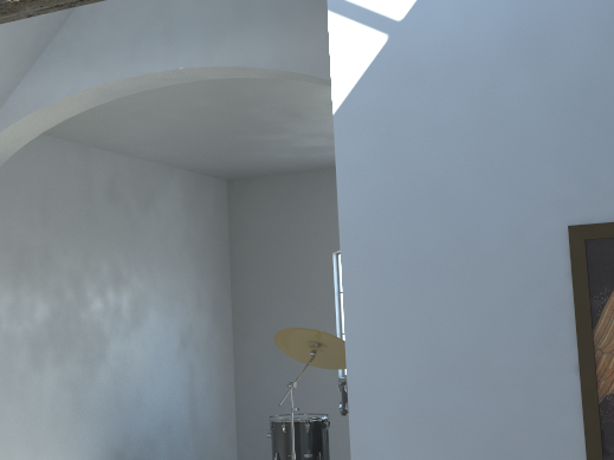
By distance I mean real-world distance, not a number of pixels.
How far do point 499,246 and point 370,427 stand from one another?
65 centimetres

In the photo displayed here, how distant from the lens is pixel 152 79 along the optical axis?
5166 mm

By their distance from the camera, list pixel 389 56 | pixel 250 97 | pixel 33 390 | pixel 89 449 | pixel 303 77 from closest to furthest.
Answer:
1. pixel 389 56
2. pixel 303 77
3. pixel 250 97
4. pixel 33 390
5. pixel 89 449

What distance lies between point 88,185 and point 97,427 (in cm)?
195

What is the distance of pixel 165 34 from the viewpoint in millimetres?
5022

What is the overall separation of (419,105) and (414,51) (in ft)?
0.54

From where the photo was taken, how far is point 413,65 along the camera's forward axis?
124 inches

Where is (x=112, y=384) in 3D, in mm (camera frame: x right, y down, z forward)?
(-1593, 1273, 8541)

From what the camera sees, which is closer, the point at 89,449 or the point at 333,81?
the point at 333,81

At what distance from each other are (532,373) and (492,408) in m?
0.15

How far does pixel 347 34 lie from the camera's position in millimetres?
3245

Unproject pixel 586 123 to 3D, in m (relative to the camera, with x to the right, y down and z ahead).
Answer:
(0.76, -0.29, 2.94)

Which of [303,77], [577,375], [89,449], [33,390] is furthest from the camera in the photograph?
[89,449]

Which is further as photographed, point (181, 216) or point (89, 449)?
point (181, 216)

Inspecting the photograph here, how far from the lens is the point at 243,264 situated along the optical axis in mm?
10553

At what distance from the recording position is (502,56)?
3047 millimetres

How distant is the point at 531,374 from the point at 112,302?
20.1 ft

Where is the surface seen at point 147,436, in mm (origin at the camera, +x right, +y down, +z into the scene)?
(-1370, 1775, 8950)

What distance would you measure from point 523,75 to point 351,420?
3.66 feet

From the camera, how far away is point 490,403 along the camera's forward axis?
9.79ft

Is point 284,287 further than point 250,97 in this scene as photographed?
Yes

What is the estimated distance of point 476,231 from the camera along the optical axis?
120 inches

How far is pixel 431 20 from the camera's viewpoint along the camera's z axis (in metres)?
3.14
